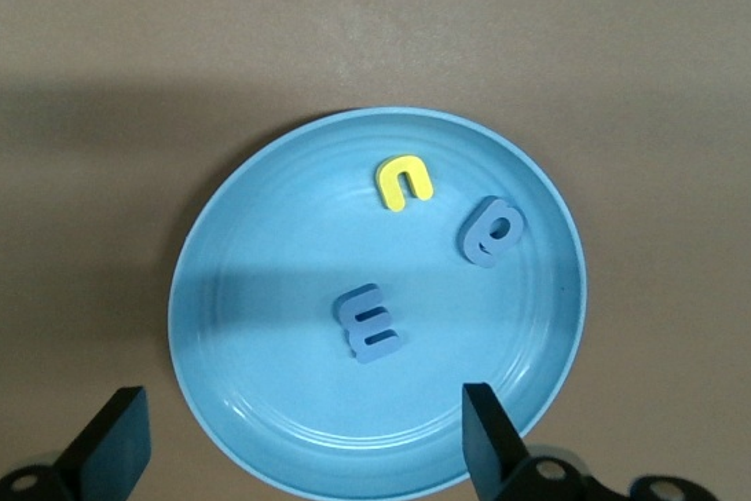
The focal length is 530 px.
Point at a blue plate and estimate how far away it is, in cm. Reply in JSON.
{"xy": [297, 230], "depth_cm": 25.1}
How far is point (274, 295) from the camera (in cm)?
25.6
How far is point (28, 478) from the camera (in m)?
0.103
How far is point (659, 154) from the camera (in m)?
0.278
